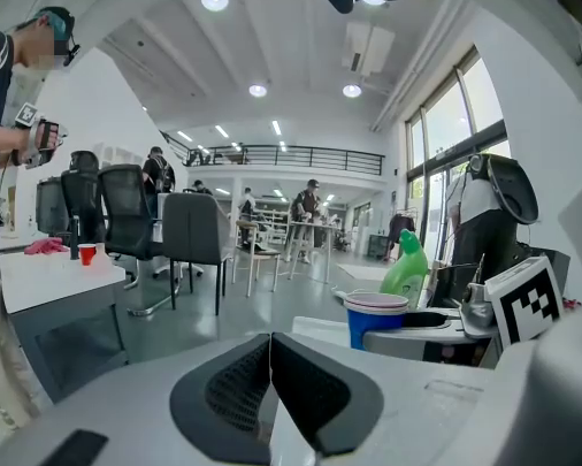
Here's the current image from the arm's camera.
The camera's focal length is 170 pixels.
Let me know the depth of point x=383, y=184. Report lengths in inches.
Looks like 211.5 in.

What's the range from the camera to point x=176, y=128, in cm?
That's 546.5 cm.

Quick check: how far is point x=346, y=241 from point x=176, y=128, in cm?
Around 785.3 cm.

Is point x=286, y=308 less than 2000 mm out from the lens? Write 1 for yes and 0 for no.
1

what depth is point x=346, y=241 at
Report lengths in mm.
I'd estimate 6066 mm.

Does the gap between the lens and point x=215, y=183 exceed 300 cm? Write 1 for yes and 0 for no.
1

